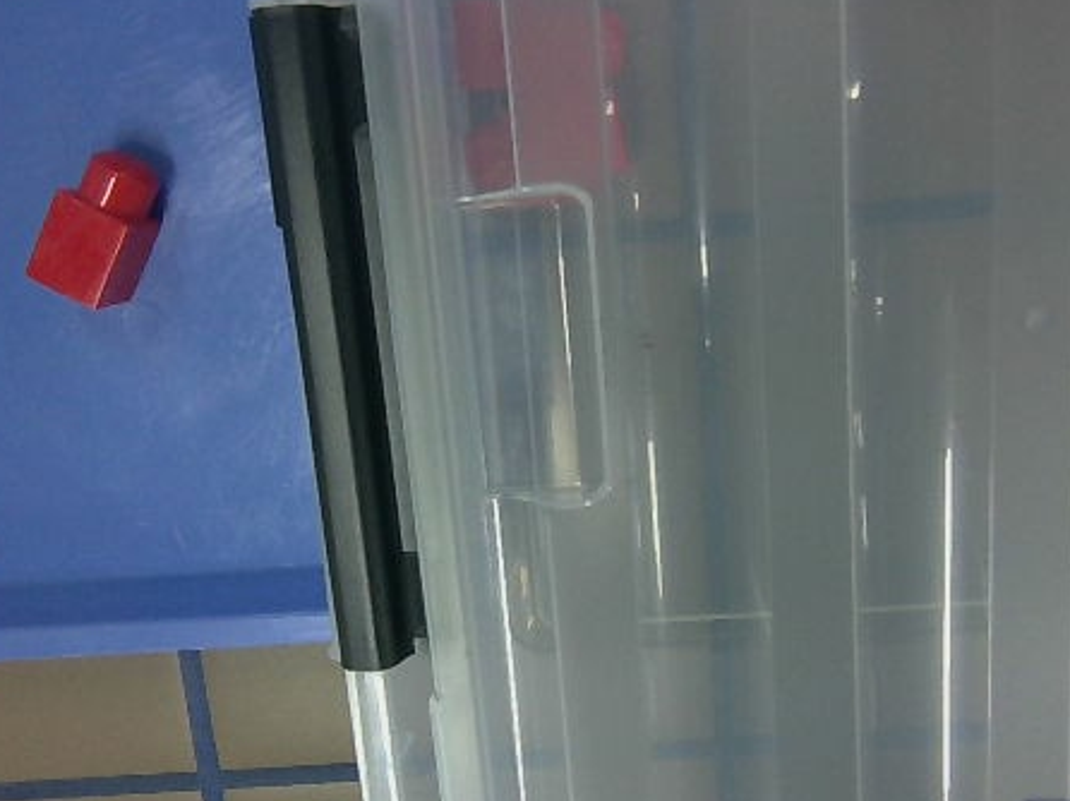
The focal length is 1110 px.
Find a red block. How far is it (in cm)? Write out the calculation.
Position in the image: (94, 238)
Endpoints: (71, 300), (129, 155)
Size in pixels = √((129 − 71)² + (300 − 155)²) = 156 px
Real size ≈ 6.1 cm
Depth = focal length × real size / size in pixels = 1110 × 6.1 / 156 = 43.4 cm
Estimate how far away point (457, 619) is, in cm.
30.2
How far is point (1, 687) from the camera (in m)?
0.504
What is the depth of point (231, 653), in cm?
49.8
